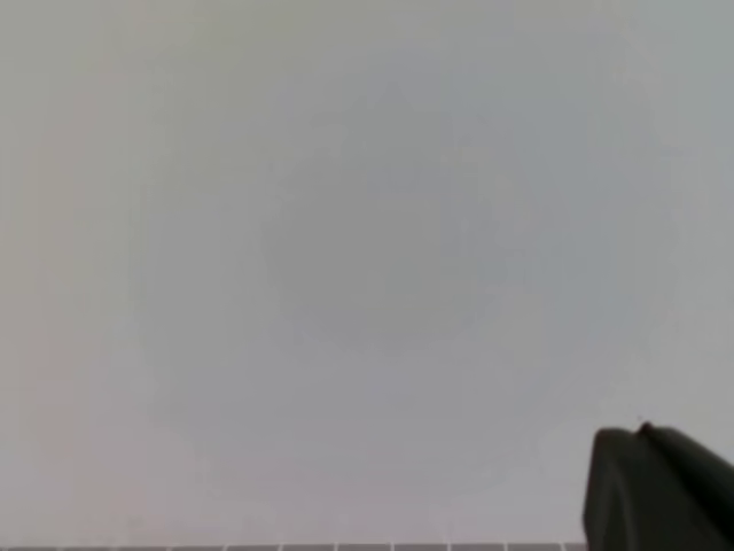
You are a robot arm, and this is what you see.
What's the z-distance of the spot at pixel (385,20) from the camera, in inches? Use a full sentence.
From the lens, the spot at pixel (385,20) is about 12.4 in away.
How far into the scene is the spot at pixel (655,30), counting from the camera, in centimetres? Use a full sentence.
The estimated depth of the spot at pixel (655,30) from the camera is 31.0 cm.
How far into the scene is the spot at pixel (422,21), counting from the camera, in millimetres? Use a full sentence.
The spot at pixel (422,21) lies at roughly 313 mm from the camera.
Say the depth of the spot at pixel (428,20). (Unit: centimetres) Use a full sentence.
Relative to the camera, the spot at pixel (428,20) sits at a depth of 31.3 cm.
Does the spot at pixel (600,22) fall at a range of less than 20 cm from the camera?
No.
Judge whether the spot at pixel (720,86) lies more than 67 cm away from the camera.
No.
